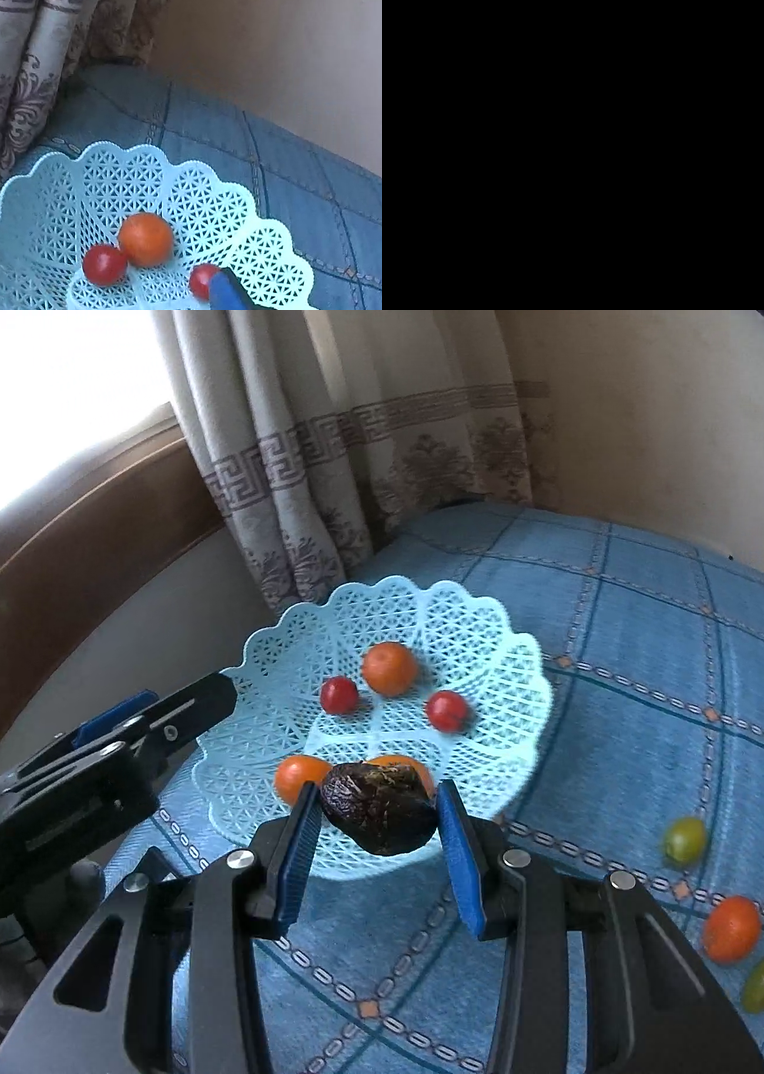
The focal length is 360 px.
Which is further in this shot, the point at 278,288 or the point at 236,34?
the point at 236,34

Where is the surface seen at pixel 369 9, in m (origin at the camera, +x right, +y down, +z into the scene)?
(0.632, -0.482, 1.050)

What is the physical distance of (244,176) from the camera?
1.328 ft

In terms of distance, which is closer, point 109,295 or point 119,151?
point 109,295

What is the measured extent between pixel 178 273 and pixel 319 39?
1.07m

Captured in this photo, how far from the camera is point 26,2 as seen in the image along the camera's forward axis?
0.675 ft

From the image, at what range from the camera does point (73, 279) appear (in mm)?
219

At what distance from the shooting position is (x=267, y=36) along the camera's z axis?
3.703ft

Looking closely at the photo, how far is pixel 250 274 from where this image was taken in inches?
10.40

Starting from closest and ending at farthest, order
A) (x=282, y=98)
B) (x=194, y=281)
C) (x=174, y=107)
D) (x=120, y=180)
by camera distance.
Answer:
(x=194, y=281)
(x=120, y=180)
(x=174, y=107)
(x=282, y=98)

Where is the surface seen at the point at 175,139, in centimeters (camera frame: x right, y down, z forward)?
(-1.7, -1.7, 40.8)

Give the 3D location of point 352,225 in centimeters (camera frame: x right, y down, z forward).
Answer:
(21.7, 8.5, 43.8)

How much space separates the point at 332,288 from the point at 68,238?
26.1 centimetres

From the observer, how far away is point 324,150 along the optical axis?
0.61m

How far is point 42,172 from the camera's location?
0.22 meters

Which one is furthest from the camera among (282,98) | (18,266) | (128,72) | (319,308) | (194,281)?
(282,98)

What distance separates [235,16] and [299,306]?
1.03 metres

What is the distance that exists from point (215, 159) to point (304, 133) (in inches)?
37.68

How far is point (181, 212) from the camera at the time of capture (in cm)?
28.7

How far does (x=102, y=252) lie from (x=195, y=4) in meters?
1.02

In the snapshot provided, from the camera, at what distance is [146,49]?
2.580 ft

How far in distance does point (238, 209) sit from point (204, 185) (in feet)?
0.11
